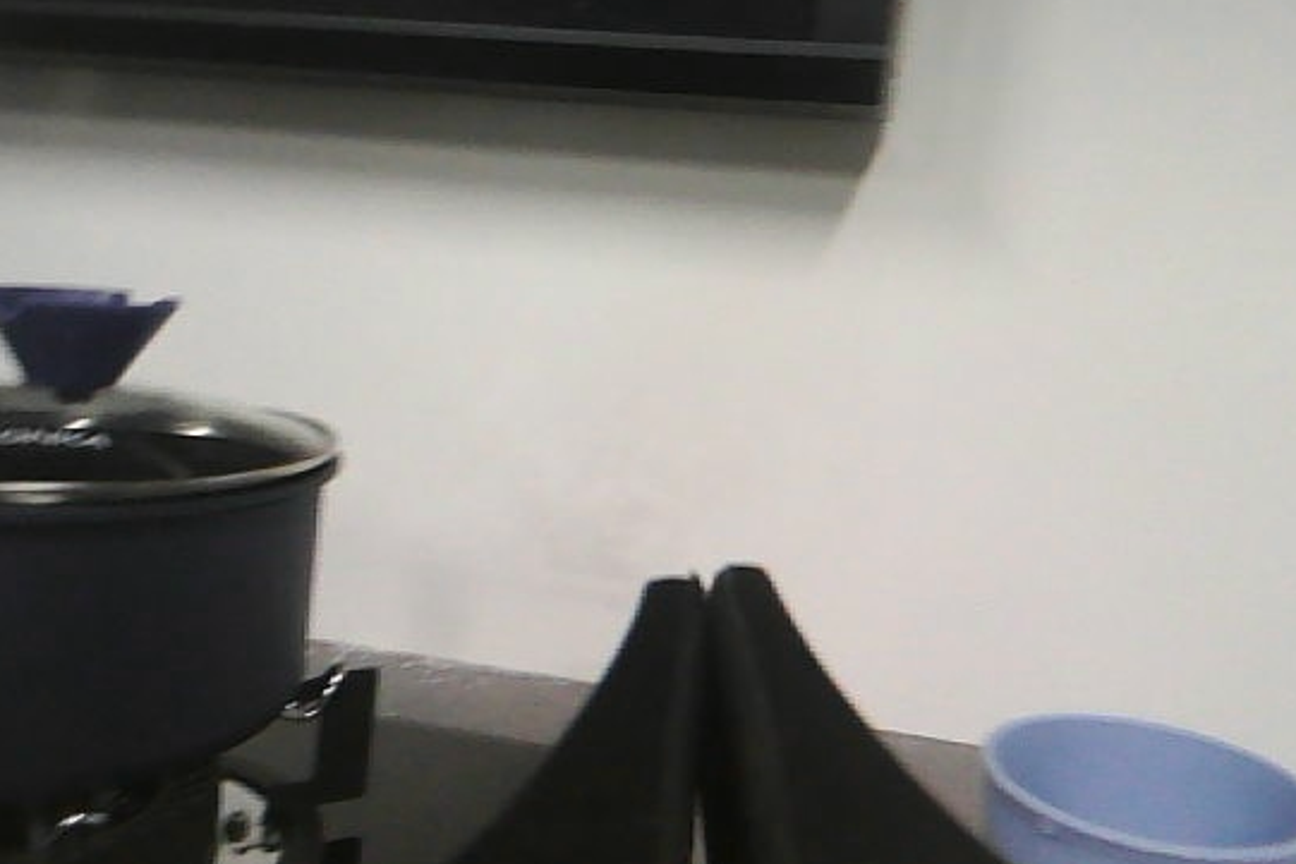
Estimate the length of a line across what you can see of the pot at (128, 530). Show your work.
True size ~ 14.4 cm
Edges: (138, 305), (138, 781)
Size in pixels = 781 - 305 = 476 px
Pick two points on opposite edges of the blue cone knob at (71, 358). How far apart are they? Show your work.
True size ~ 3.5 cm
Edges: (70, 398), (75, 291)
Size in pixels = sqrt((75 - 70)**2 + (398 - 291)**2) = 107 px
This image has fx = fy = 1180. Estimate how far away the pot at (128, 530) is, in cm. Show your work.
Distance from the camera = focal length * true size / size in pixels = 1180 * 14.4 / 476 = 35.7 cm
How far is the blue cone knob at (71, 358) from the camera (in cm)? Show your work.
Distance from the camera = focal length * true size / size in pixels = 1180 * 3.5 / 107 = 38.6 cm
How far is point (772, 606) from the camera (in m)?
0.101
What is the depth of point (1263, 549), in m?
0.545
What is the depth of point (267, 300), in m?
0.649
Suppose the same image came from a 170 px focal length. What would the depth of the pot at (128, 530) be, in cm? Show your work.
Distance from the camera = focal length * true size / size in pixels = 170 * 14.4 / 476 = 5.1 cm
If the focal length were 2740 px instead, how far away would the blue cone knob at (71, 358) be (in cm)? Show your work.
Distance from the camera = focal length * true size / size in pixels = 2740 * 3.5 / 107 = 89.6 cm
